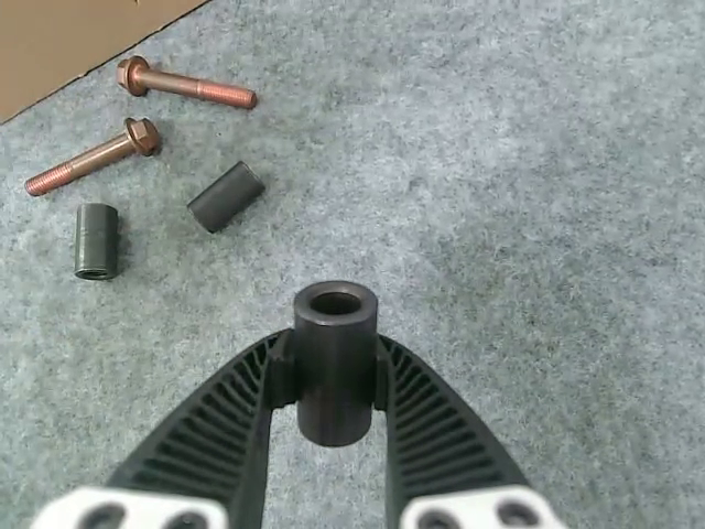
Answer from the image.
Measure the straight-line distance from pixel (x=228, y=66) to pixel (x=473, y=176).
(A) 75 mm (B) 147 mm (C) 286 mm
B
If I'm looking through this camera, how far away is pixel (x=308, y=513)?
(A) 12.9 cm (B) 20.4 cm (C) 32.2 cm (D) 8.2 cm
B
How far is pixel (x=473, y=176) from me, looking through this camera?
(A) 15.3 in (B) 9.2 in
B
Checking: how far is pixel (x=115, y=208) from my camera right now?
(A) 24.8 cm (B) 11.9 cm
A
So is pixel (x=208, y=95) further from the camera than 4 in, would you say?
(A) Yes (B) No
A
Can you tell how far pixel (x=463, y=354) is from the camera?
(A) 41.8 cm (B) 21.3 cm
B
